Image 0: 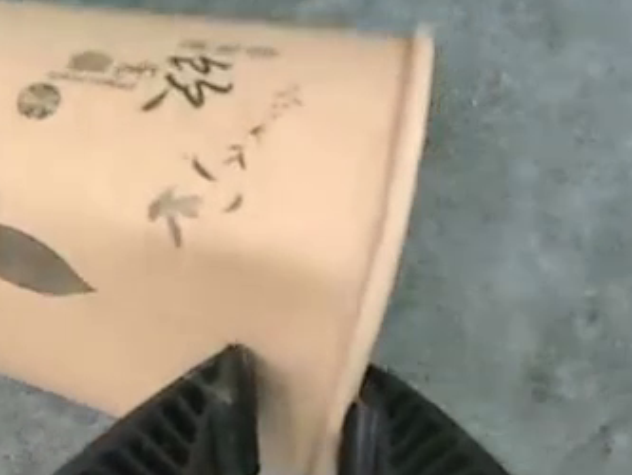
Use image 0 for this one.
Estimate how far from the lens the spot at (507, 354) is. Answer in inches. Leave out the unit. 7.9
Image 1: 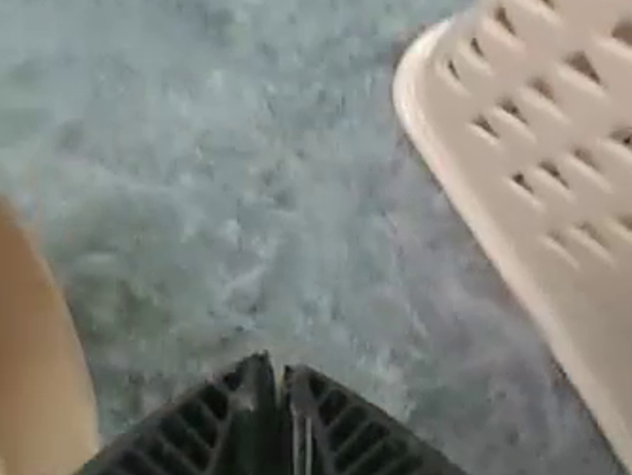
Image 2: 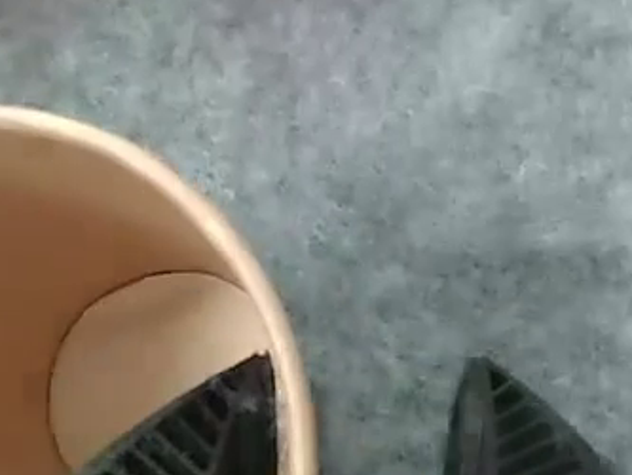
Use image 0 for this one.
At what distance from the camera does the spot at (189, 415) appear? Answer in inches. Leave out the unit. 4.4
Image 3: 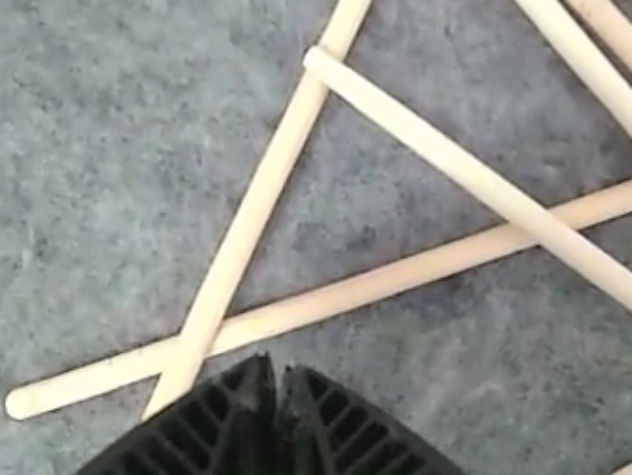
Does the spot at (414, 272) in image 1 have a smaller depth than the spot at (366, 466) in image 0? no
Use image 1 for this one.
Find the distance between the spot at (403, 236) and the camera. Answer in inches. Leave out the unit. 9.0
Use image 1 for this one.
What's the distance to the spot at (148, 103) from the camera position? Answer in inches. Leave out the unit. 8.5
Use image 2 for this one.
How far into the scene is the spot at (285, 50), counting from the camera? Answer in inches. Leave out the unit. 8.3
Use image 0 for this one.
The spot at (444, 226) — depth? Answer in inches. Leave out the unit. 7.4
